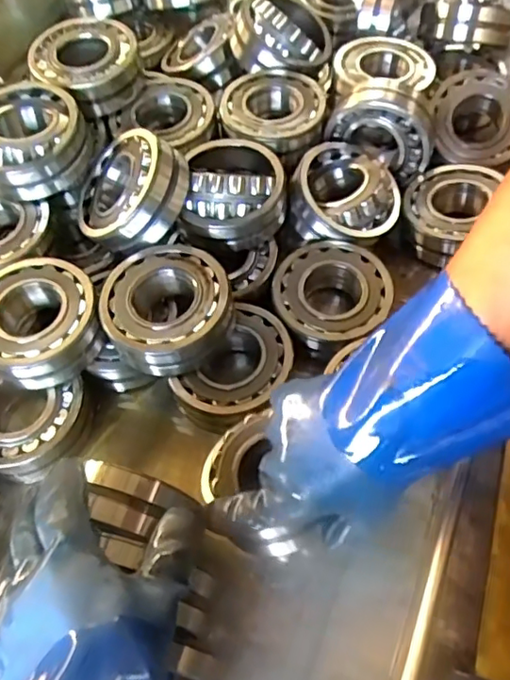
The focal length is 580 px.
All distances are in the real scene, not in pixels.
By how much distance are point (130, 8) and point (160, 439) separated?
0.653 metres

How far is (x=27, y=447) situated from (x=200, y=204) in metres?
0.273

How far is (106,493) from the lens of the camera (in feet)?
1.293

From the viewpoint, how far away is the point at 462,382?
33.0 centimetres

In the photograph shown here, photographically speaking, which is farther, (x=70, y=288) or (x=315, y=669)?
(x=70, y=288)

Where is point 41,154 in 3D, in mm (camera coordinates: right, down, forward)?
(-205, -179, 565)

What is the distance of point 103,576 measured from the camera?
0.324 m

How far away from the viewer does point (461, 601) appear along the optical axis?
0.571 meters

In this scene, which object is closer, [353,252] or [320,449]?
[320,449]

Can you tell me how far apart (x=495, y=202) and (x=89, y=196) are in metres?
0.423

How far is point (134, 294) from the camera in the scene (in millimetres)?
528

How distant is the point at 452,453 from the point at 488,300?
3.72 inches

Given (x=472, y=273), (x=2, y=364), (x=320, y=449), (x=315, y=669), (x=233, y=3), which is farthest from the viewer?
(x=233, y=3)

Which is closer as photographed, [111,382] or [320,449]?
[320,449]

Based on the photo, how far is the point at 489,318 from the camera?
0.321m

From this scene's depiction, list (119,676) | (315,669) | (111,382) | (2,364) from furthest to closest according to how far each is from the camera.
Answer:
(111,382), (2,364), (315,669), (119,676)

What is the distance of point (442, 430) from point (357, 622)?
196 mm

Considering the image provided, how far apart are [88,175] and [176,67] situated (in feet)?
0.800

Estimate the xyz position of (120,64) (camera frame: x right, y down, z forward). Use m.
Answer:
(-0.147, -0.300, 0.635)

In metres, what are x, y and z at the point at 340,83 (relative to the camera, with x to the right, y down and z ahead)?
(0.100, -0.298, 0.671)

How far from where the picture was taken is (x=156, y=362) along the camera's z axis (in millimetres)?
507

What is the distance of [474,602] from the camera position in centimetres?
57.0

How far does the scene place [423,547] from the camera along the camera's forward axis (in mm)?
463
